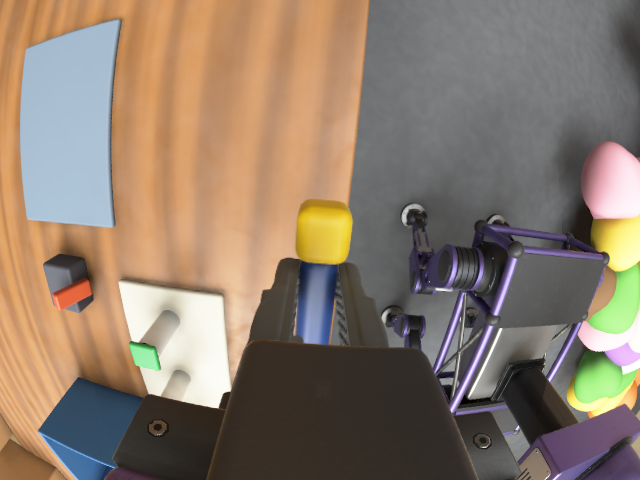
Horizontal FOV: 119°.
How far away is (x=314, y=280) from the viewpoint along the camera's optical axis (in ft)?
0.491

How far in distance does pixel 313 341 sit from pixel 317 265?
0.046m

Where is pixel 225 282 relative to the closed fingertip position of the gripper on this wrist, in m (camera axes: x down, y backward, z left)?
(0.024, -0.131, 0.094)

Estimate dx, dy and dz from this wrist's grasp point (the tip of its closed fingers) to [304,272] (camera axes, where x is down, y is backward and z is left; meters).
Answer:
(-0.003, 0.017, 0.006)

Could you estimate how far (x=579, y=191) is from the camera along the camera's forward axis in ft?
3.331

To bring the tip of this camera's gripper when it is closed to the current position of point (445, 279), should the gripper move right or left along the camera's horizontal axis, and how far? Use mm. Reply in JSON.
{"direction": "right", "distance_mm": 252}

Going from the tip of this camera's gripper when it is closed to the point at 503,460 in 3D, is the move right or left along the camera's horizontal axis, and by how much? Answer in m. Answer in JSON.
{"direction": "right", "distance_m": 0.039}

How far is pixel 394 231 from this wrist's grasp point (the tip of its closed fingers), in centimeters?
94.4

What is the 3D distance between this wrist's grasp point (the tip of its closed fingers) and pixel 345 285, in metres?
0.031

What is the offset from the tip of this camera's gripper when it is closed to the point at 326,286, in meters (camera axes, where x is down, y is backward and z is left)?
(0.004, 0.016, -0.004)

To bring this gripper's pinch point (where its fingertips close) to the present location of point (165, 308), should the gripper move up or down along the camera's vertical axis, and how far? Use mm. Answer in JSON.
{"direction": "down", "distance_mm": 56}

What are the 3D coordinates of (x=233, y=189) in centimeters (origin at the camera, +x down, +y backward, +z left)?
(-4.6, -26.8, 7.8)

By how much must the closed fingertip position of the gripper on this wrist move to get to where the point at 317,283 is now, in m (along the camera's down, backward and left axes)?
(0.003, 0.018, 0.000)

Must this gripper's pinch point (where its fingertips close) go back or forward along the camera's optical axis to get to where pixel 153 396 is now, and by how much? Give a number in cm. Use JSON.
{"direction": "back", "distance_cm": 11.3}

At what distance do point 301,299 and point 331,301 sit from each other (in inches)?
0.61

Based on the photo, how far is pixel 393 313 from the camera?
3.762 feet

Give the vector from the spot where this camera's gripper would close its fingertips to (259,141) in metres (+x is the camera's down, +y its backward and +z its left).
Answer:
(-0.104, -0.087, 0.051)

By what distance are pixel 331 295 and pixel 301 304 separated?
0.64 inches

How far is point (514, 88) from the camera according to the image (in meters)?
0.889

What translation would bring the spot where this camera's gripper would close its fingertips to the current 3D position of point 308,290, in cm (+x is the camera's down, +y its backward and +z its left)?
(0.7, 1.5, 0.4)
